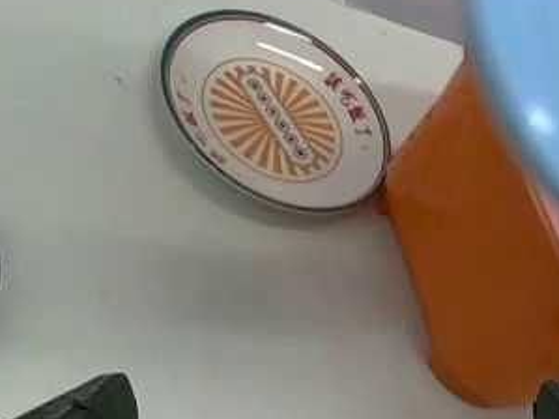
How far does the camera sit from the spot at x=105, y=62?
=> 0.573 m.
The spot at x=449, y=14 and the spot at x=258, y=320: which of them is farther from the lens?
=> The spot at x=449, y=14.
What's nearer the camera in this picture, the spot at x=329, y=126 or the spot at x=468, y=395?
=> The spot at x=468, y=395.
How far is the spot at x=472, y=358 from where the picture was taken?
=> 0.491 m.
